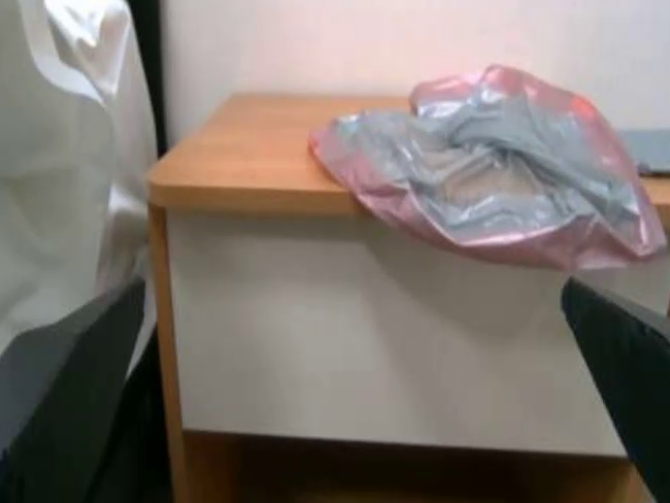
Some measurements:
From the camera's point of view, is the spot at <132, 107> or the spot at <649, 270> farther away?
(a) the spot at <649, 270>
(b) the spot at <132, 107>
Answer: b
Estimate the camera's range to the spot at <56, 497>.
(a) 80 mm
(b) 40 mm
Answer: a
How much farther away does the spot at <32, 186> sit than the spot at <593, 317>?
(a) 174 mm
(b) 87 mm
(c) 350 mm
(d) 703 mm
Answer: b
